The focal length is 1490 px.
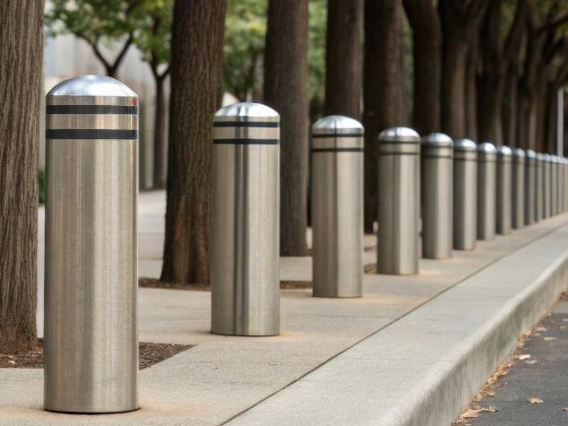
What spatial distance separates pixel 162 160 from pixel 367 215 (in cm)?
2913

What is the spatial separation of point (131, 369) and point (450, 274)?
8525 millimetres

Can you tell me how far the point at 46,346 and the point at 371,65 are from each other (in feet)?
53.1

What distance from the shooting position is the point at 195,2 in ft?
42.3

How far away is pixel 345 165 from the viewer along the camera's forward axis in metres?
11.6

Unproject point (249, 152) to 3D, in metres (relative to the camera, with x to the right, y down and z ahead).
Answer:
(-0.22, -0.38, 9.35)

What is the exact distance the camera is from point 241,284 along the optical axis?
9331 millimetres

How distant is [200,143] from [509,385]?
4508mm

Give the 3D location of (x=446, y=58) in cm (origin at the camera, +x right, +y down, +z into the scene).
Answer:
(295, -281, 2737)

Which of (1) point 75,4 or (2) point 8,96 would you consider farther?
(1) point 75,4

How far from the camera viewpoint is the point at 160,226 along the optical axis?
2525 centimetres

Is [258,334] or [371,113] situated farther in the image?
[371,113]

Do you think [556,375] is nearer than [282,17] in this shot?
Yes

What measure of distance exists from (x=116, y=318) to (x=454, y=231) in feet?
42.8

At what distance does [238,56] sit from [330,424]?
4326 cm

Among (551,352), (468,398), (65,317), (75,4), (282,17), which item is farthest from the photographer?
(75,4)

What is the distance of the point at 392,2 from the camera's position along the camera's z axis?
70.3 ft

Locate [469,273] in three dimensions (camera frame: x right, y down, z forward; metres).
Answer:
(1.81, 0.59, 14.66)

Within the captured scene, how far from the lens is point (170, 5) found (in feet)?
126

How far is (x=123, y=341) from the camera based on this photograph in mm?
6360

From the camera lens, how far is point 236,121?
935 cm

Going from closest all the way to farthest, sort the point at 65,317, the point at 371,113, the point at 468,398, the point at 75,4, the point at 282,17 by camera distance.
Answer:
the point at 65,317
the point at 468,398
the point at 282,17
the point at 371,113
the point at 75,4

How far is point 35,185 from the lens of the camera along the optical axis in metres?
8.19
